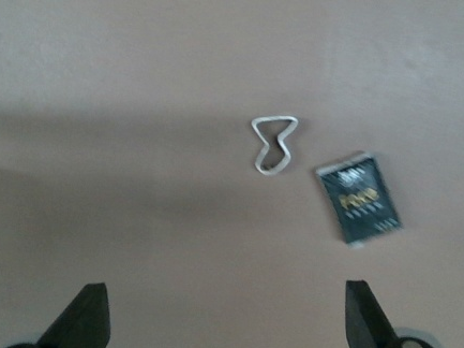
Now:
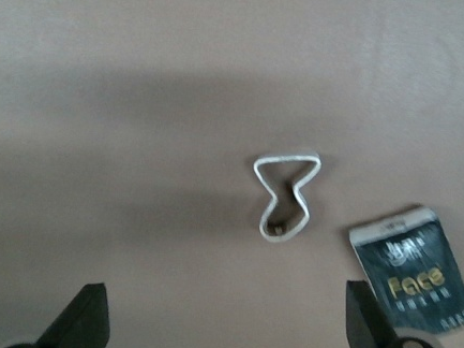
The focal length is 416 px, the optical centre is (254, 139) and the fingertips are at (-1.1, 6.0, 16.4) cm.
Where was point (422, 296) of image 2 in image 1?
[363, 208]
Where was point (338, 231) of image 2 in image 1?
[309, 169]
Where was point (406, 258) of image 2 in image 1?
[353, 182]
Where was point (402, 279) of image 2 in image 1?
[350, 196]
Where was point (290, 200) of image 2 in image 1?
[278, 149]
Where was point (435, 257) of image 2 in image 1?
[372, 181]
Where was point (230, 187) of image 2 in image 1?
[237, 139]
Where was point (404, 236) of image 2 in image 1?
[351, 168]
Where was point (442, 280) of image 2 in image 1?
[376, 197]
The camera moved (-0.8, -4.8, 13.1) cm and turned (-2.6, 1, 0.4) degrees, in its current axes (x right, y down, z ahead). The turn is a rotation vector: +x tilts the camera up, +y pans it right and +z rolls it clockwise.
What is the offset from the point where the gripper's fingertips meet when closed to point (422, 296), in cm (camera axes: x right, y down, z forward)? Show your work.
Match in image 1: (363, 208)
Lens distortion: small
Corrected for the turn = (363, 208) rotated by (2.6, -1, -0.4) degrees = (355, 188)
Shift in y = 188 - 296 = -108 px
Pixels from centre = 188 - 139 = 49 px
Depth = (focal length * move down - pixels from centre * move ahead) / shift = (416 * (-4.8) - 49 * 13.1) / (-108) = (-1996.8 - 641.9) / (-108) = -2638.7 / (-108) = 24.4 cm
Right of the camera: about 10.0 cm
Down from the camera: about 9.3 cm
From the fingertips = (right, down, depth) - fingertips = (10.0, 9.3, 24.4) - (-1.1, 6.0, 16.4) = (11.1, 3.3, 8.0) cm
Between the fingers? no
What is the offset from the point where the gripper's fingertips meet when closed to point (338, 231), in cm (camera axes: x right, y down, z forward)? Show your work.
Match in image 1: (309, 169)
Lens distortion: small
Corrected for the turn = (309, 169) rotated by (2.6, -1, -0.4) degrees = (302, 150)
Shift in y = 150 - 231 = -81 px
Pixels from centre = 150 - 139 = 11 px
Depth = (focal length * move down - pixels from centre * move ahead) / shift = (416 * (-4.8) - 11 * 13.1) / (-81) = (-1996.8 - 144.1) / (-81) = -2140.9 / (-81) = 26.4 cm
Right of the camera = (x - centre x) * depth / focal length = (338 - 254) * 26.4 / 416 = 5.3 cm
Down from the camera = (y - centre y) * depth / focal length = (231 - 139) * 26.4 / 416 = 5.8 cm
From the fingertips = (right, down, depth) - fingertips = (5.3, 5.8, 26.4) - (-1.1, 6.0, 16.4) = (6.4, -0.2, 10.0) cm
Between the fingers? no
